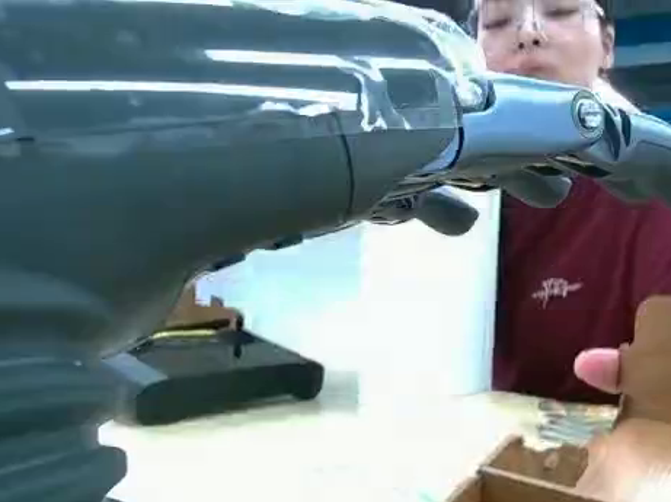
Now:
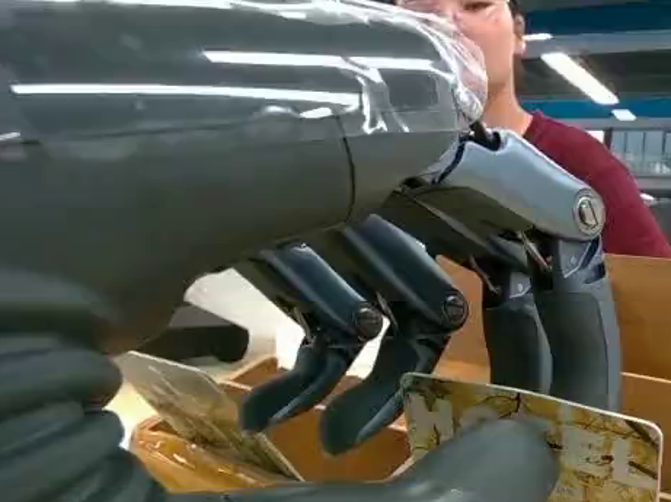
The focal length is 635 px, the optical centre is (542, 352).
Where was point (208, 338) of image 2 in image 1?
[283, 375]
